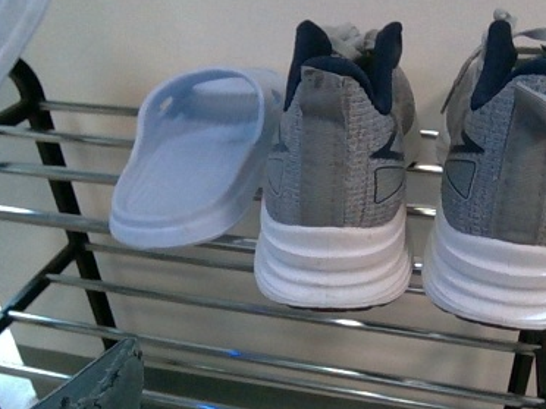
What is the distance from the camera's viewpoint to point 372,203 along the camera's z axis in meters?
0.265

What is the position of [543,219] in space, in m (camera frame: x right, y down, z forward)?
(0.111, 0.006, 0.229)

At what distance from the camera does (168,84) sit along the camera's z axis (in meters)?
0.429

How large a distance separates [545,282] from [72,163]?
52.9cm

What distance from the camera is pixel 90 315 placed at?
0.806m

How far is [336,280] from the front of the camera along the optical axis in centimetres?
27.4

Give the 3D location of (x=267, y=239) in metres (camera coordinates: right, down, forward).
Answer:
(-0.002, 0.018, 0.292)

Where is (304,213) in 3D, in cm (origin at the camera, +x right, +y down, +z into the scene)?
(1.5, 0.4, 27.0)

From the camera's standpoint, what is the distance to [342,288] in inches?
10.85

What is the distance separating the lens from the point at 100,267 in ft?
2.479

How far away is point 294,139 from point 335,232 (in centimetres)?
4.6

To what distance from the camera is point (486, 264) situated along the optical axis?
24.7 centimetres

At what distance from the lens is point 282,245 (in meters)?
0.280

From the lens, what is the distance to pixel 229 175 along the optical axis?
1.207 ft

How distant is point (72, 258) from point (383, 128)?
20.82 inches
